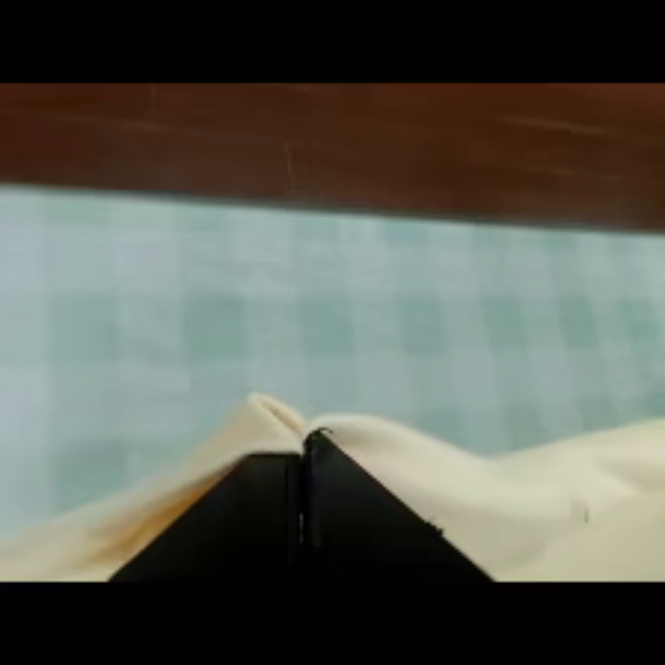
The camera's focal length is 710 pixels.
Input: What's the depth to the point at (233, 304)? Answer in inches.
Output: Roughly 17.2 inches from the viewpoint.
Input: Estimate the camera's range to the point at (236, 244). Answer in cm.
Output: Approximately 45.0 centimetres.
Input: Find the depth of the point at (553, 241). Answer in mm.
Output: Its depth is about 586 millimetres.
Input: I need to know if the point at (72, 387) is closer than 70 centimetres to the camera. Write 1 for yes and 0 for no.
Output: 1
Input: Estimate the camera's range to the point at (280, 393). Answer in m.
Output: Approximately 0.435 metres.
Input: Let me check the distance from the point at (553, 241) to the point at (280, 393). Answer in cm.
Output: approx 28.8 centimetres
